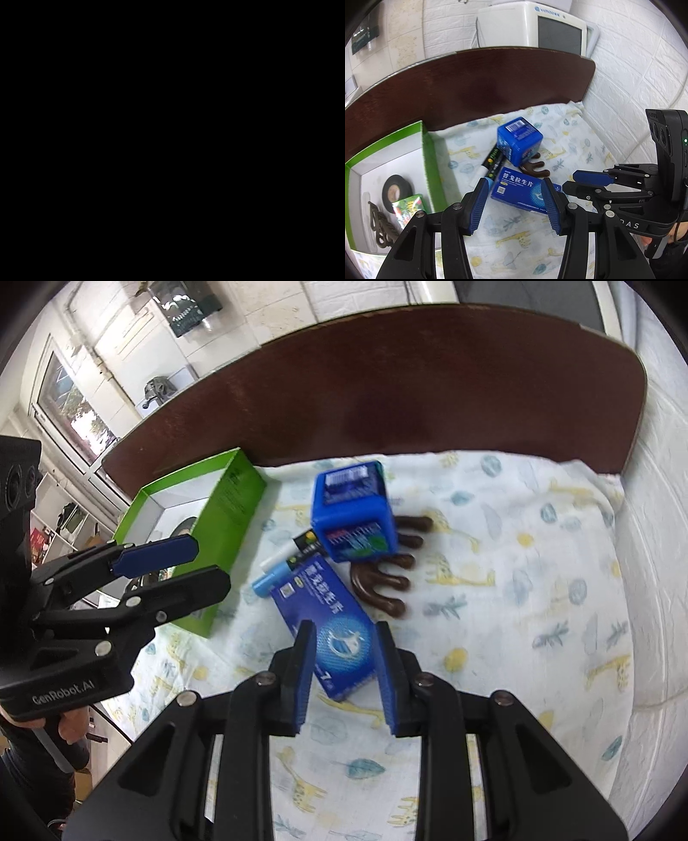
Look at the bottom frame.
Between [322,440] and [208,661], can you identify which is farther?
[322,440]

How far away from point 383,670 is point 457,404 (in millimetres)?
212

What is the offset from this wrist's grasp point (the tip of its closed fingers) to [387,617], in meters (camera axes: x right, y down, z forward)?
(0.030, 0.004, 0.066)

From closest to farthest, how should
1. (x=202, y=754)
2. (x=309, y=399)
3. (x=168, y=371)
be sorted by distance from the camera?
(x=202, y=754) < (x=309, y=399) < (x=168, y=371)

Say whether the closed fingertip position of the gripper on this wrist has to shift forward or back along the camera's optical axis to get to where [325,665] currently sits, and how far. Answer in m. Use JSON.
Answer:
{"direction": "forward", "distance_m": 0.043}

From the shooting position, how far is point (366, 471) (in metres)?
0.181

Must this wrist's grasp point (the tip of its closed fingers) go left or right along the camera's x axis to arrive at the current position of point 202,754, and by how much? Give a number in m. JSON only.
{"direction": "left", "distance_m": 0.039}

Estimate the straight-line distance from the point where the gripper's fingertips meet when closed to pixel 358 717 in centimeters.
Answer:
8.0

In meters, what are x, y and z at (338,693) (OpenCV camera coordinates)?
(-0.006, 0.087, 0.161)

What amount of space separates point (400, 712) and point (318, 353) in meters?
0.243

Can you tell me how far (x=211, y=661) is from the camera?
0.219 metres

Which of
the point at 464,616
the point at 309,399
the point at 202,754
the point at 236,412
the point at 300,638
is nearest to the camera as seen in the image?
the point at 202,754

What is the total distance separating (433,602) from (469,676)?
6.1 cm

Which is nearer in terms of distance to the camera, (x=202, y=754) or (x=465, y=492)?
(x=202, y=754)

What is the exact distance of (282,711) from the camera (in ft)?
0.218

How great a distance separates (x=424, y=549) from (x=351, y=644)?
0.098m

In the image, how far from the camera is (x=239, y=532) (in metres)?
0.282

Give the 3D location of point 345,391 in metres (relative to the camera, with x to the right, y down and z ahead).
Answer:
(0.000, -0.151, 0.199)

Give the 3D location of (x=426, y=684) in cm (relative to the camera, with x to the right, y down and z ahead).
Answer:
(2.6, 3.9, 7.5)

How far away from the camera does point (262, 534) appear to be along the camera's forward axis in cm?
28.2

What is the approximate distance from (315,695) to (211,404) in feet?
1.006

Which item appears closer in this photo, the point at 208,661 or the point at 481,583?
the point at 481,583

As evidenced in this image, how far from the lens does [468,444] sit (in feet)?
0.693

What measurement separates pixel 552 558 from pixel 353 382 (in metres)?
0.226

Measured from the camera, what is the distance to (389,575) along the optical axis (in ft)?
0.665

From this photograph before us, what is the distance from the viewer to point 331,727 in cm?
16.4

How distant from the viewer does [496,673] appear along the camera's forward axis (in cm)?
14.8
